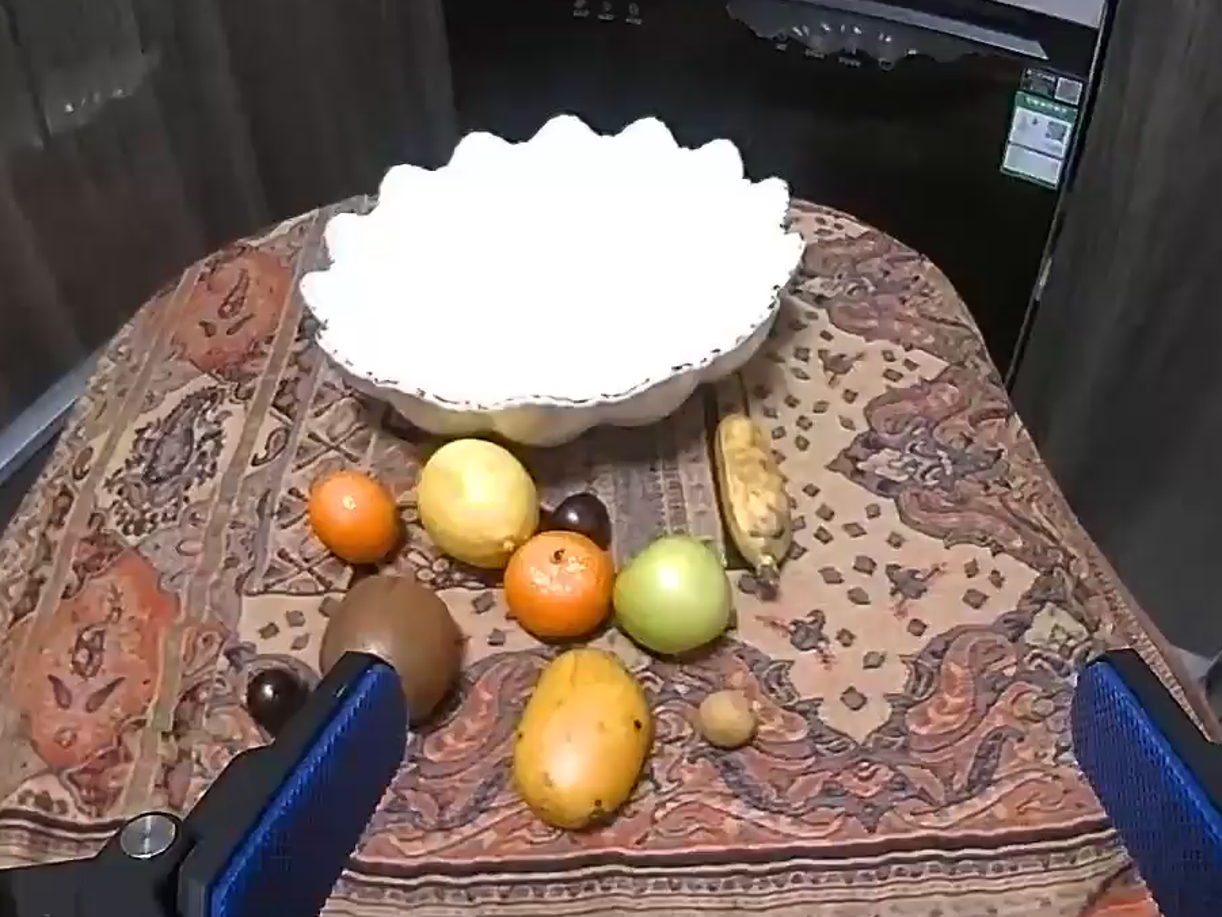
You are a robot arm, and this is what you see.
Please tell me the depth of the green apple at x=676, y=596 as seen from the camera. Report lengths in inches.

roughly 13 in

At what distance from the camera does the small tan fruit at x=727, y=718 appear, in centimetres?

roughly 31 cm

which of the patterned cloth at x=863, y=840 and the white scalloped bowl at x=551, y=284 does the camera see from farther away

the white scalloped bowl

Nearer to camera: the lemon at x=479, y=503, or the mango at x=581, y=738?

the mango

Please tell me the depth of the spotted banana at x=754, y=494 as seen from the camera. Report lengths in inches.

roughly 15 in

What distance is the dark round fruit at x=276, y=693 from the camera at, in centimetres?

roughly 30 cm

